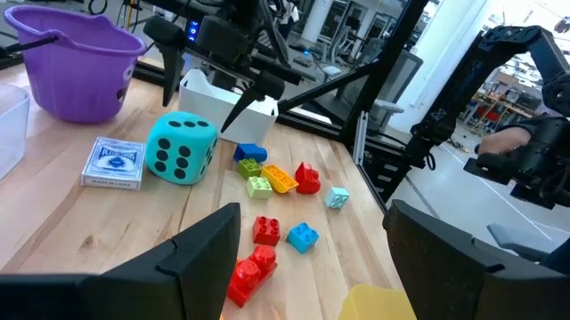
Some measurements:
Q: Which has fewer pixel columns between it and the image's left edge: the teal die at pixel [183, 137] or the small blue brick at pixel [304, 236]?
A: the teal die
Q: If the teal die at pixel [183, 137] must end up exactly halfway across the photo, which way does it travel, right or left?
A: right
